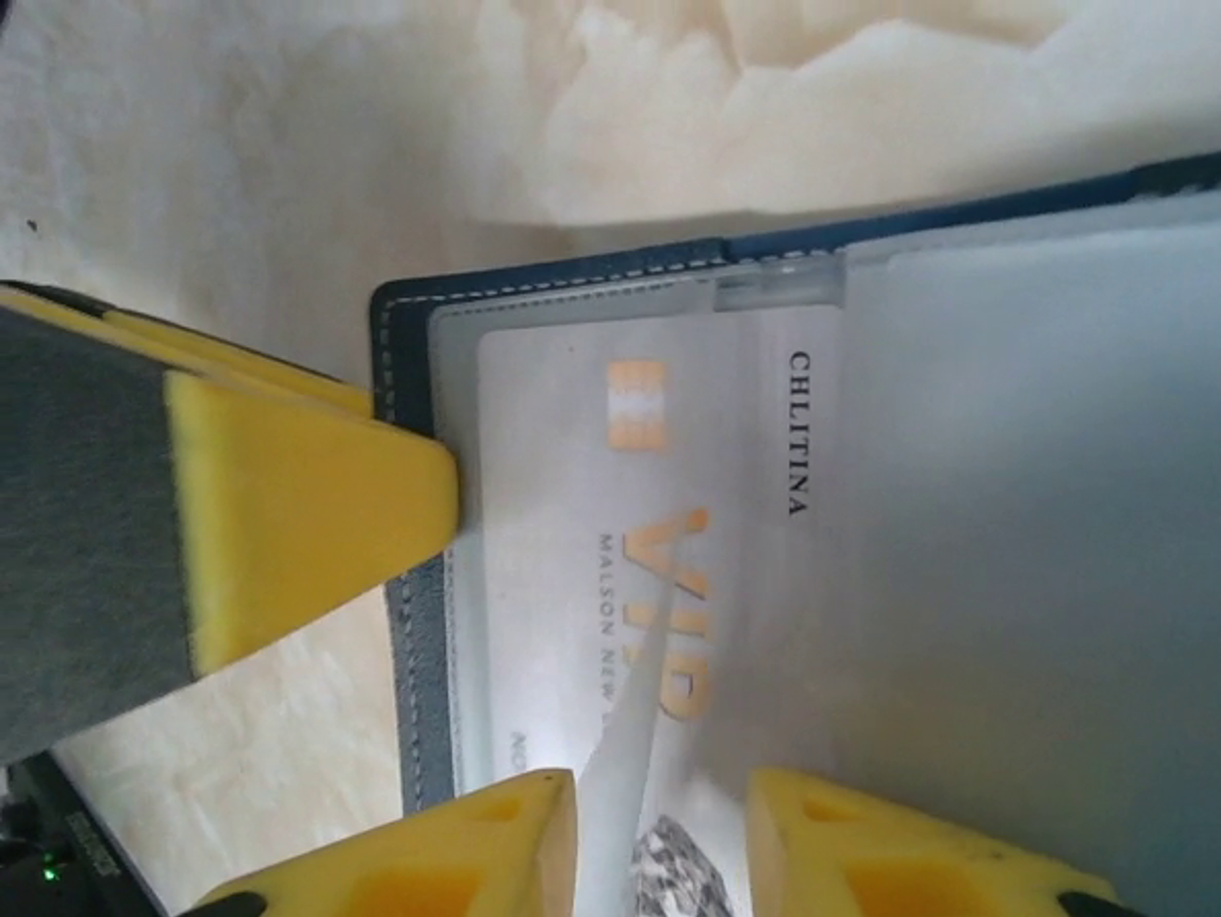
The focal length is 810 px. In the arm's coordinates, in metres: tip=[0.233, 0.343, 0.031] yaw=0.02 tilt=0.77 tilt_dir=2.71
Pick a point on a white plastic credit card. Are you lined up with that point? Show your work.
White plastic credit card: at (619, 517)
Spot straight below the gripper: (717, 775)
Offset right in the picture ≈ -0.014 m
Offset up in the picture ≈ 0.031 m
Picture right, in the arm's axes = (cos(yaw), sin(yaw)) = (cos(0.02), sin(0.02)) = (1.000, 0.020)
Picture up, in the arm's axes = (-sin(yaw), cos(yaw)) = (-0.020, 1.000)
Move = offset right · picture right + offset up · picture up = -0.014 · (1.000, 0.020) + 0.031 · (-0.020, 1.000) = (-0.015, 0.031) m
Target = tip + move = (0.233, 0.343) + (-0.015, 0.031) = (0.218, 0.374) m
Length of the move = √((-0.015)² + 0.031²) = 0.034 m
Lined up (within 0.02 m)? 0.034 ≥ 0.02, so no
